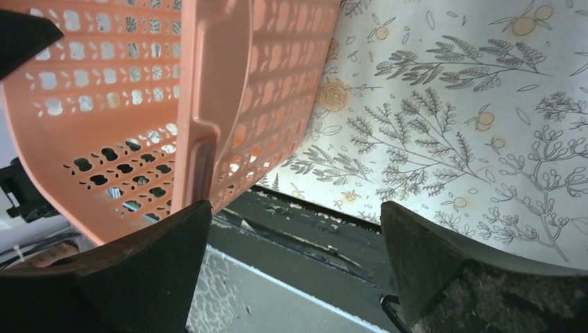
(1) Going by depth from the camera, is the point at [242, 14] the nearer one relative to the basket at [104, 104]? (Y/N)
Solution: Y.
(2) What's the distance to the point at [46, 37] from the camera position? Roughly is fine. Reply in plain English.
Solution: The estimated depth of the point at [46, 37] from the camera is 21 centimetres.
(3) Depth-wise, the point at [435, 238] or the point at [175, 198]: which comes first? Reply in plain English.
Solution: Of the point at [435, 238] and the point at [175, 198], the lower depth value goes to the point at [435, 238].
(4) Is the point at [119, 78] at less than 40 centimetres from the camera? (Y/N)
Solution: Y.
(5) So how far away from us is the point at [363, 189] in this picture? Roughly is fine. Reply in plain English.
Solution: The distance between the camera and the point at [363, 189] comes out to 28 centimetres.
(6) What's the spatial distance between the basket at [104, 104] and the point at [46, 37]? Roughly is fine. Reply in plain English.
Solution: The segment joining the basket at [104, 104] and the point at [46, 37] has a length of 7 centimetres.
